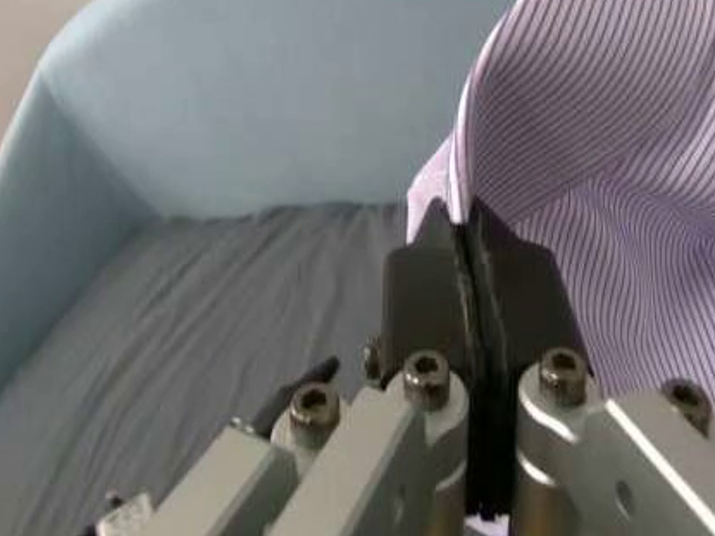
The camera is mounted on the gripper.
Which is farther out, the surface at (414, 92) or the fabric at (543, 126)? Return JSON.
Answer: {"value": "surface at (414, 92)"}
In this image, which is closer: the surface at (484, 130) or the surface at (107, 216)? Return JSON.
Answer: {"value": "surface at (484, 130)"}
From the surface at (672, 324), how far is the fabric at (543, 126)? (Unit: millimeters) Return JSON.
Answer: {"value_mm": 61}
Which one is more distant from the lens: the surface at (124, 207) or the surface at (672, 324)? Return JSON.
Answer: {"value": "surface at (124, 207)"}
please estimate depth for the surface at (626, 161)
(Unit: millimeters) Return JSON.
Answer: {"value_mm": 160}
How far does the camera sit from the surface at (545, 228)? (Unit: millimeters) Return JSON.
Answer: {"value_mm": 164}
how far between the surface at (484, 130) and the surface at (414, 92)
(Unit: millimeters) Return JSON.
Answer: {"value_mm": 562}
